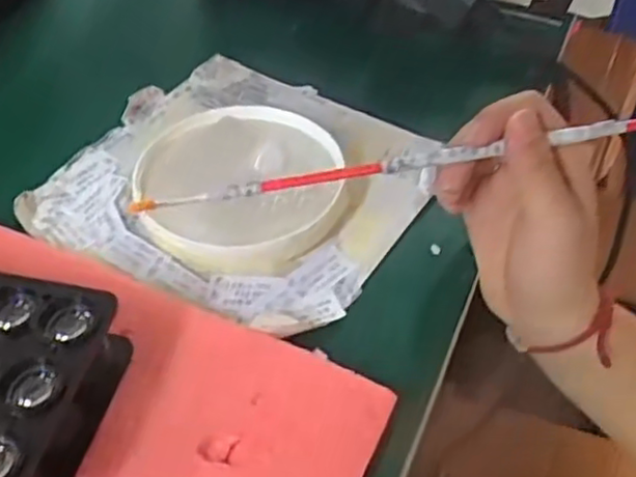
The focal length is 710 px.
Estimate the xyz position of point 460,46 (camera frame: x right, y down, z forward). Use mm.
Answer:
(107, -144, 533)

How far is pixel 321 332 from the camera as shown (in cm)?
35.5

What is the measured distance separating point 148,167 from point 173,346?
4.79 inches

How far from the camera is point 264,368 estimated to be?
0.331 meters

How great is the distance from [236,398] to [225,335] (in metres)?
0.035

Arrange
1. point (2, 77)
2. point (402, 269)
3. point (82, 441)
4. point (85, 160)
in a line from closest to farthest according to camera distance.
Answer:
point (82, 441) < point (402, 269) < point (85, 160) < point (2, 77)

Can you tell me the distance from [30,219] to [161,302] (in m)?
0.106

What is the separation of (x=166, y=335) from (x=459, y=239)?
0.166 metres

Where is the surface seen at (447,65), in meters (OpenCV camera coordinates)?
(0.099, -0.132, 0.543)

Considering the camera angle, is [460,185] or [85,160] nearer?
[460,185]

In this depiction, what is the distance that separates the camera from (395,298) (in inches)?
14.77

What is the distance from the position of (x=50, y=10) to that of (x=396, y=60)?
28.4cm

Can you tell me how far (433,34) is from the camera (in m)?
0.533

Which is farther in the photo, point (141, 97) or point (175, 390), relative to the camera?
point (141, 97)

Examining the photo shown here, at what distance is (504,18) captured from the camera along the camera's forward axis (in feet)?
1.736

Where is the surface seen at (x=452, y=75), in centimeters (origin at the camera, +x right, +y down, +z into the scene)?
(10.4, -12.6, 54.7)

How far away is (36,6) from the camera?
0.575 meters

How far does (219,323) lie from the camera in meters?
0.352

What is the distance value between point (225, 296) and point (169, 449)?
91 mm

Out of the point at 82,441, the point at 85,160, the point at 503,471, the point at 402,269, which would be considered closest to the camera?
the point at 82,441

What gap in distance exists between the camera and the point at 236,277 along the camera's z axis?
375 mm

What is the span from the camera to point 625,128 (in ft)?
1.108

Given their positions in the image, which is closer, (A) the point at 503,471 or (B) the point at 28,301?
(B) the point at 28,301
